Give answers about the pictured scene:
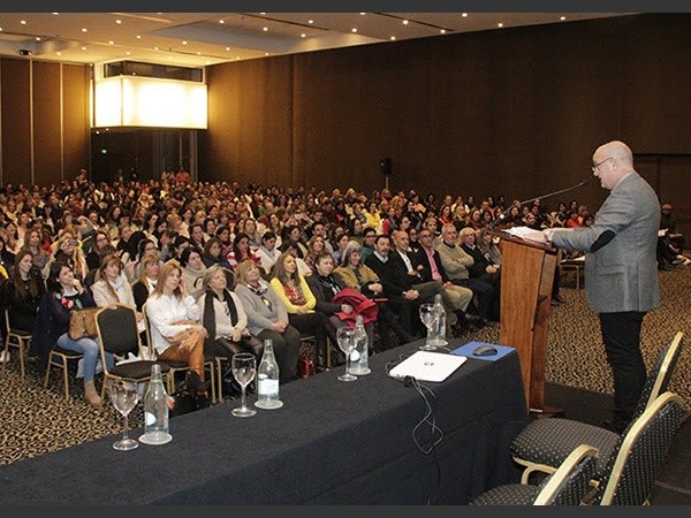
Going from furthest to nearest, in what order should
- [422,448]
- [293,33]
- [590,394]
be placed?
[293,33], [590,394], [422,448]

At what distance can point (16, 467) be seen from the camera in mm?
2490

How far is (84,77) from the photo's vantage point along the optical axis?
2486 cm

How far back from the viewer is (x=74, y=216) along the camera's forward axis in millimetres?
13046

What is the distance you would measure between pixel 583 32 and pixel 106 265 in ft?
45.4

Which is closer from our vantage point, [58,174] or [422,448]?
[422,448]

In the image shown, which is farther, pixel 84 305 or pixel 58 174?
pixel 58 174

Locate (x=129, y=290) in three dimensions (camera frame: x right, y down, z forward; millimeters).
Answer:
(-1812, 266, 6767)

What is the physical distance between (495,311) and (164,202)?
8.66 metres

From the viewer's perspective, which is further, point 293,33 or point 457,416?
point 293,33

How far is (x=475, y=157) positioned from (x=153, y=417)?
17304mm

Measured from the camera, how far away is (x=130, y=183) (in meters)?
23.3

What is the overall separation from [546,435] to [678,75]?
14539mm

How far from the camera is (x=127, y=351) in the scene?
18.8 feet

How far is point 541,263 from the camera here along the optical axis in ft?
15.1

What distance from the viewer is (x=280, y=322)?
244 inches

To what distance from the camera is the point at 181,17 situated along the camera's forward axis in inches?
653

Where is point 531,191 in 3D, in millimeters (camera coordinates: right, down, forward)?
(4195, -1521, 18419)

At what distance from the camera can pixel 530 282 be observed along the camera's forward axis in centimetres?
467

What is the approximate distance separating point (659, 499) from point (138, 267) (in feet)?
16.7

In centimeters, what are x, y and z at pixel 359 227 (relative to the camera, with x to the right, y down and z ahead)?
(20, -44, 1121)

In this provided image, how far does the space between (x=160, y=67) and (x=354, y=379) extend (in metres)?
23.0

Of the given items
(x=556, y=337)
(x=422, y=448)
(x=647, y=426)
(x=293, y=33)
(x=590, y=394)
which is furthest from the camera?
(x=293, y=33)
